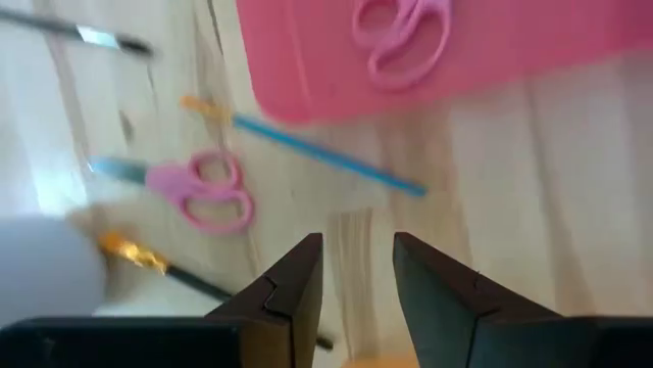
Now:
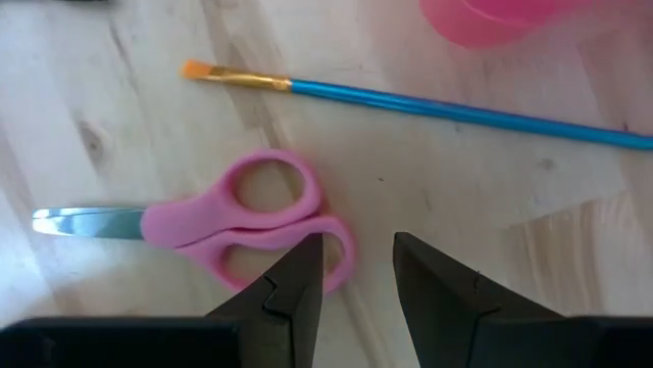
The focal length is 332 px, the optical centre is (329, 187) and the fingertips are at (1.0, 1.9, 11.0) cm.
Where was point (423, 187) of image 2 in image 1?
[292, 185]
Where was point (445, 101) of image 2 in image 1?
[309, 143]
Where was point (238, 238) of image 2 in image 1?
[194, 194]
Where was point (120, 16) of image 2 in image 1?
[155, 67]
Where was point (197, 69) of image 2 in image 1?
[189, 101]
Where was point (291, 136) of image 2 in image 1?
[231, 146]
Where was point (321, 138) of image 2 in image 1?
[246, 150]
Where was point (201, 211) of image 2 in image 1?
[178, 176]
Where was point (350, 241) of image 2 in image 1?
[250, 205]
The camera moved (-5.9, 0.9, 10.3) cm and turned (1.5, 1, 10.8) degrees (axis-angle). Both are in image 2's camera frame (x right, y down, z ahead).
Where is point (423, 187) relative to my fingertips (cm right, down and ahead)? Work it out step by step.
Same point in image 1: (292, 185)
Lens distortion: small
Without the rotation = (292, 185) rotated by (-1.5, -1, -10.8) degrees = (287, 201)
Shift in x = 287 − 423 = -136 px
Pixels from centre = 287 − 329 = -42 px
Depth = (focal length × move right − pixels from centre × move ahead) / shift = (332 × (-5.9) − (-42) × 10.3) / (-136) = (-1958.8 − (-432.6)) / (-136) = -1526.2 / (-136) = 11.2 cm
Right of the camera = (x − centre x) × depth / focal length = (423 − 329) × 11.2 / 332 = 3.2 cm
Down from the camera = (y − centre y) × depth / focal length = (187 − 187) × 11.2 / 332 = 0.0 cm
From the fingertips = (right, down, depth) − fingertips = (3.2, 0.0, 11.2) − (1.0, 1.9, 11.0) = (2.2, -1.9, 0.2) cm
Between the fingers? maybe
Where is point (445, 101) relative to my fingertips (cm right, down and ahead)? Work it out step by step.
Same point in image 1: (309, 143)
Lens distortion: small
Without the rotation = (309, 143) rotated by (-1.5, -1, -10.8) degrees = (296, 157)
Shift in x = 296 − 445 = -149 px
Pixels from centre = 296 − 329 = -33 px
Depth = (focal length × move right − pixels from centre × move ahead) / shift = (332 × (-5.9) − (-33) × 10.3) / (-149) = (-1958.8 − (-339.9)) / (-149) = -1618.9 / (-149) = 10.9 cm
Right of the camera = (x − centre x) × depth / focal length = (445 − 329) × 10.9 / 332 = 3.8 cm
Down from the camera = (y − centre y) × depth / focal length = (101 − 187) × 10.9 / 332 = -2.8 cm
From the fingertips = (right, down, depth) − fingertips = (3.8, -2.8, 10.9) − (1.0, 1.9, 11.0) = (2.8, -4.7, -0.1) cm
Between the fingers? no
